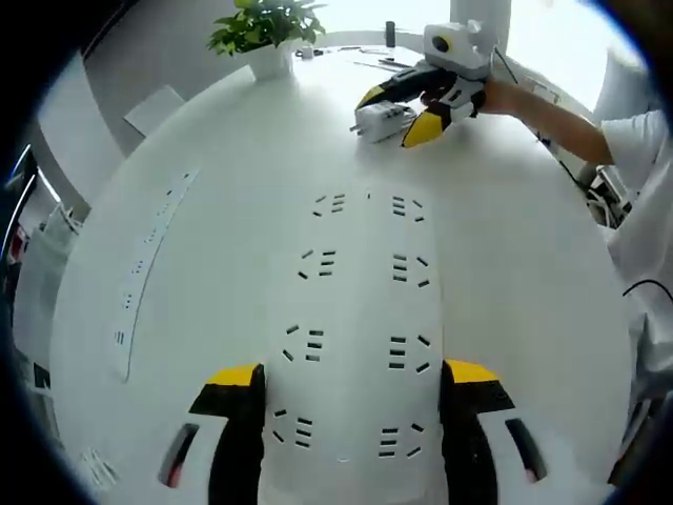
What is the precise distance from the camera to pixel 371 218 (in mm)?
132

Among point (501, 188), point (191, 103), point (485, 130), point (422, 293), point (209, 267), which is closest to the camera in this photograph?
point (422, 293)

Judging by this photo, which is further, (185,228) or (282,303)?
(185,228)

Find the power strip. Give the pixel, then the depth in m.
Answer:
(359, 338), 0.098 m

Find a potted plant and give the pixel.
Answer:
(262, 26)

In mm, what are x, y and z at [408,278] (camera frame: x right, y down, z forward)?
(32, 8, 114)

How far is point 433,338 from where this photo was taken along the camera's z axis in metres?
0.10

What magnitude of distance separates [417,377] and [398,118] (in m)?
0.26

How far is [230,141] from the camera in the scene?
10.59 inches

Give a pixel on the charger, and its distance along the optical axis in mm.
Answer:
(381, 120), 206 mm

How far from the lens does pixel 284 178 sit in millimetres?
207

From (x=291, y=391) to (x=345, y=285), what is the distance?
2.32 inches

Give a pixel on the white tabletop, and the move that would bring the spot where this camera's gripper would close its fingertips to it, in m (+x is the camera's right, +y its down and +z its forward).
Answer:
[526,274], offset (0.151, -0.041, 0.015)

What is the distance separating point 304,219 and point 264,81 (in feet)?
2.17

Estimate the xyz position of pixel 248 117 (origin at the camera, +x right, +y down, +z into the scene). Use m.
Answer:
(-0.178, -0.265, 0.314)

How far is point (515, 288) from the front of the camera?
0.14 metres

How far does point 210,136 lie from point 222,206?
0.23 metres

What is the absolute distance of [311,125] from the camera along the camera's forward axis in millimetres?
262

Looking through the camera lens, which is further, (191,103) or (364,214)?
(191,103)

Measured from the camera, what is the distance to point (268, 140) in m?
0.25

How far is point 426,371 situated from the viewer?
0.09 meters
